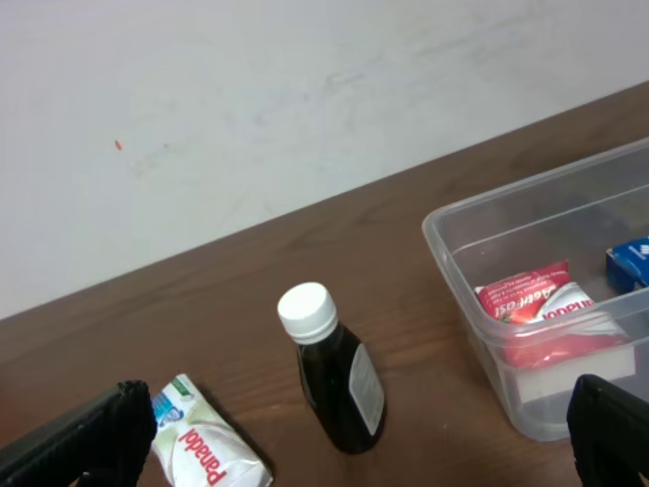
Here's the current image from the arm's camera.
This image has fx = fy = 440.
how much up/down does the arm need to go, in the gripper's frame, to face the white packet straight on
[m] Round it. down 0.17
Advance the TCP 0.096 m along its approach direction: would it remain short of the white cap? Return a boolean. true
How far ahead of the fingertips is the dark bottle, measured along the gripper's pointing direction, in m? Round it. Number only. 0.12
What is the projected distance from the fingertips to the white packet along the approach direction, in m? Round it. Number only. 0.12
